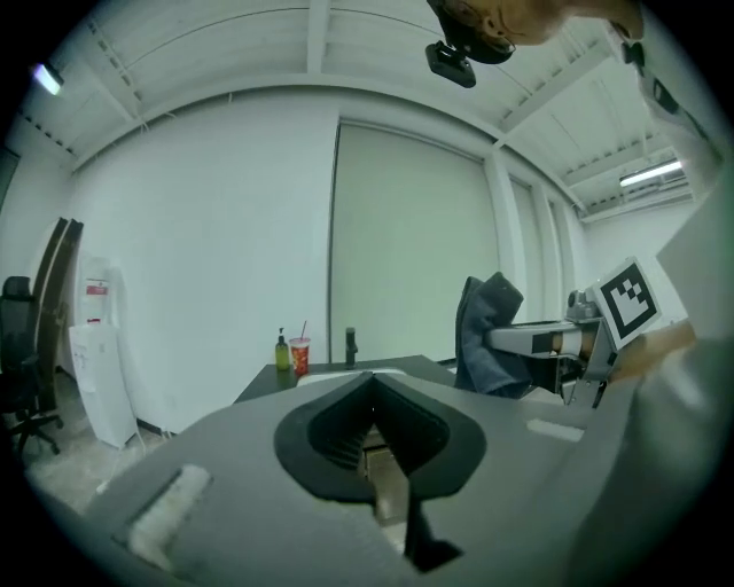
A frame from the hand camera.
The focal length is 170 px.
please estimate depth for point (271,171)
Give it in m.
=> 0.804
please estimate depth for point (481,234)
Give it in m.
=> 1.329
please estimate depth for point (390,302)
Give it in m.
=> 1.160
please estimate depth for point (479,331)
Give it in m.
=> 0.178
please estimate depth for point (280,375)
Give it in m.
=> 0.626
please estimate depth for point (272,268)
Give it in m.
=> 0.807
